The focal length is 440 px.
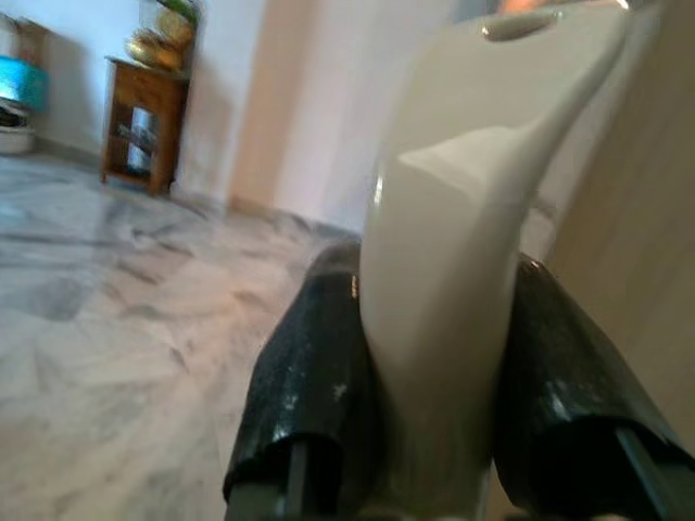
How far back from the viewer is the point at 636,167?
0.816 metres

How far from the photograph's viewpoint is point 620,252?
841 millimetres

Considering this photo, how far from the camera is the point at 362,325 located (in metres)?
0.062

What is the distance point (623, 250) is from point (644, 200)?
9.9 cm

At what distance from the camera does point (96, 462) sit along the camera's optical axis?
35.34 inches

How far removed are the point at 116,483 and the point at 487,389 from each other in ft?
3.406

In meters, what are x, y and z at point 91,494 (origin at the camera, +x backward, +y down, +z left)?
(-0.838, 0.458, 0.490)

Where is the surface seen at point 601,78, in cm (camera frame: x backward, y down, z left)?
(-6.8, -2.7, -3.9)

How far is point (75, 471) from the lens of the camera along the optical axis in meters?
0.868

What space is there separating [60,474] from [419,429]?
1.058 meters

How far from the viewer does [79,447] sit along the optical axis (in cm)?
92.1

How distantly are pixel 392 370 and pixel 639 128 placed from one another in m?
0.942

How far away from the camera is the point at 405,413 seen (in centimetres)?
6.1

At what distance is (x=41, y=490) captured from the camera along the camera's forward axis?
82.1cm

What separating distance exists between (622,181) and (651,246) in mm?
137

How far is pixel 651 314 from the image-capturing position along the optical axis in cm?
84.5

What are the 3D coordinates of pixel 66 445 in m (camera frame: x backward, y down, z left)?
(-0.915, 0.399, 0.588)

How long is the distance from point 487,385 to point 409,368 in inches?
0.45
